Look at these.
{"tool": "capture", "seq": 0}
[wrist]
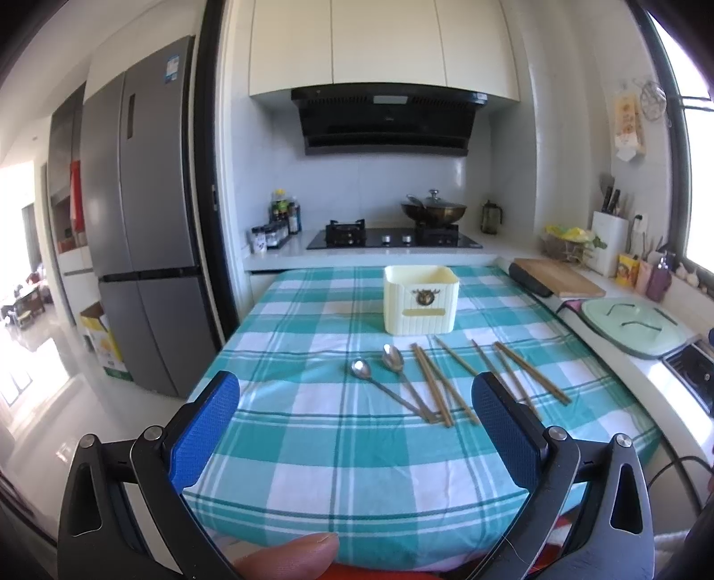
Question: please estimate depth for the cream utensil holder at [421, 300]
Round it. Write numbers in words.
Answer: fifty-seven centimetres

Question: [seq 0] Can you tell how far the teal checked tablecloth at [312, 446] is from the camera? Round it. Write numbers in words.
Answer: thirty-four centimetres

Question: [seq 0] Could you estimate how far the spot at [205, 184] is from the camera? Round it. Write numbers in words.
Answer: eighty-four centimetres

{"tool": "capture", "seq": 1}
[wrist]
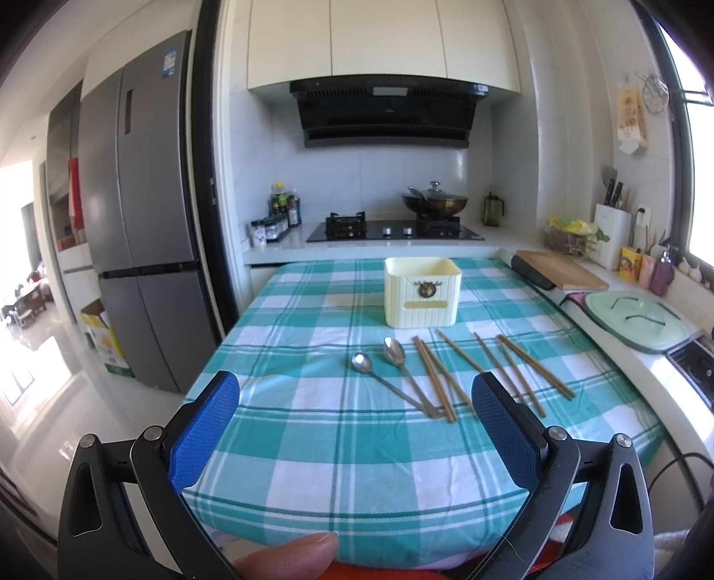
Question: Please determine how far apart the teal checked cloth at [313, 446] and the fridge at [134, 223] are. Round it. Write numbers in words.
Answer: one hundred twenty-one centimetres

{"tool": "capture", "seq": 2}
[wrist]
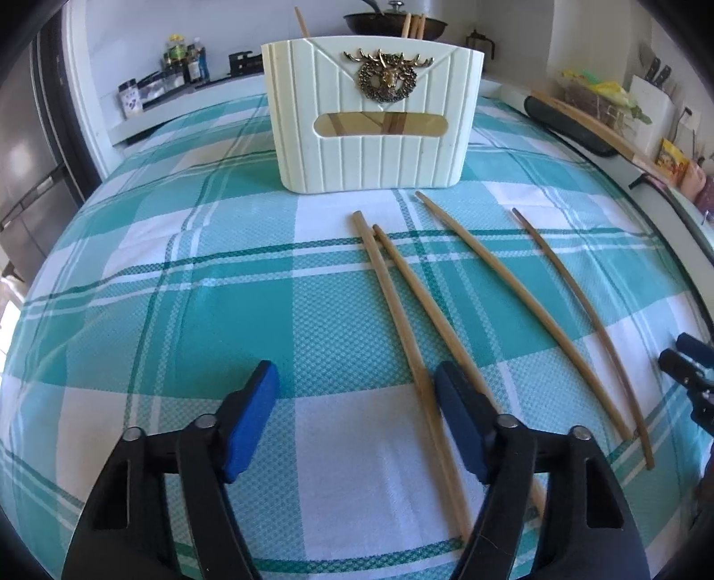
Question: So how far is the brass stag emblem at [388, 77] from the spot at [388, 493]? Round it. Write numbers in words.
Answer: twenty-two centimetres

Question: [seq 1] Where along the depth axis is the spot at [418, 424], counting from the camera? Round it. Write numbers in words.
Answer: thirty-six centimetres

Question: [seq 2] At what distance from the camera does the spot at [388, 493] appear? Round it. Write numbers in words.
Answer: nine centimetres

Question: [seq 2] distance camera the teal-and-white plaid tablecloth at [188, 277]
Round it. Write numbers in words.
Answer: sixteen centimetres

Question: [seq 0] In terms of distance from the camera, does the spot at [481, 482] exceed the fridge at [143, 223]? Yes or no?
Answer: no

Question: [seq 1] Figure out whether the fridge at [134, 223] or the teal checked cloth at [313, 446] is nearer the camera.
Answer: the teal checked cloth

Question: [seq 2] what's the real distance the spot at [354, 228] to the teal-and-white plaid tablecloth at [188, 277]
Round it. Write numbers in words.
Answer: twelve centimetres

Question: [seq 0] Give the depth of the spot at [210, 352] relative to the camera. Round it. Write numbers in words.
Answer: one hundred fifteen centimetres

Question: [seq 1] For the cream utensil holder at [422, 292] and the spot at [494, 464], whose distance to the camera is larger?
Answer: the cream utensil holder at [422, 292]

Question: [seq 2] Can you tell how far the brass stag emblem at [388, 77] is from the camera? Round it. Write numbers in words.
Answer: thirteen centimetres

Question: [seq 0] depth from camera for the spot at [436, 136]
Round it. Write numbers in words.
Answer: one hundred twenty-one centimetres

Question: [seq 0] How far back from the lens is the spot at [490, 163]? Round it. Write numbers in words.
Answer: one hundred thirty-six centimetres

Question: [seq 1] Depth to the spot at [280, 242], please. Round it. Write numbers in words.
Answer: one hundred thirteen centimetres

